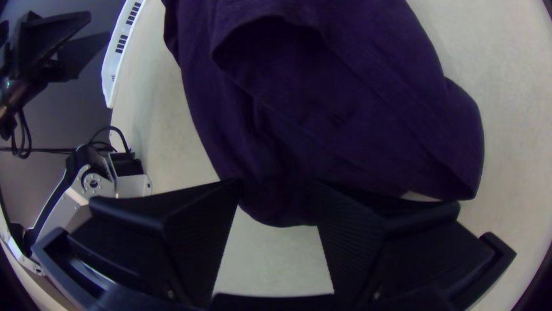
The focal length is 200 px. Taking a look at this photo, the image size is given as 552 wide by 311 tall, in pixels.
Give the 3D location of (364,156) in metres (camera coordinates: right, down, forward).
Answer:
(0.043, 0.012, 0.089)

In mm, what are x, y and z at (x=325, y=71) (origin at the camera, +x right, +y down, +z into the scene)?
(24, -30, 94)

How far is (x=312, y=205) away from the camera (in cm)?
10.2

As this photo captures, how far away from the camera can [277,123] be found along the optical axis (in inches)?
4.07

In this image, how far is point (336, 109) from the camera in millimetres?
93

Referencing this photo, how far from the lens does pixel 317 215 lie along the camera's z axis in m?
0.094

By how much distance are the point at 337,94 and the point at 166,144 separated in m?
0.226

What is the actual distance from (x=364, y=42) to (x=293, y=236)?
146mm

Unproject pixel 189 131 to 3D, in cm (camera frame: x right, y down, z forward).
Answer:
(-9.7, -0.1, 20.5)

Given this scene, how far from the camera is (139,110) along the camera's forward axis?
0.935ft

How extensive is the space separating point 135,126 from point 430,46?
40.3 centimetres

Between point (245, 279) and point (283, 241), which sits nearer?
point (283, 241)

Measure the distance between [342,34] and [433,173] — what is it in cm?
8.6

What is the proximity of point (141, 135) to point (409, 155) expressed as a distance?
352 mm

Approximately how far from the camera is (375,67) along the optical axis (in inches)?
3.27

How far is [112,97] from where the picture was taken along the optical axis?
1.233ft

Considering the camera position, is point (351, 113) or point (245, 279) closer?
point (351, 113)

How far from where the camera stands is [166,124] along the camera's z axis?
232mm

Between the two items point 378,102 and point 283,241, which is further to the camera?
point 283,241

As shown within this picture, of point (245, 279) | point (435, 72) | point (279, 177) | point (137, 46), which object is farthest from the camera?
point (137, 46)

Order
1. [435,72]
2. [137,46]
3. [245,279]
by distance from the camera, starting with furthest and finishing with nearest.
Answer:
[137,46] > [245,279] > [435,72]

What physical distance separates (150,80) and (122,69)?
8.37 inches

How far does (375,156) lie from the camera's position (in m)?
0.087
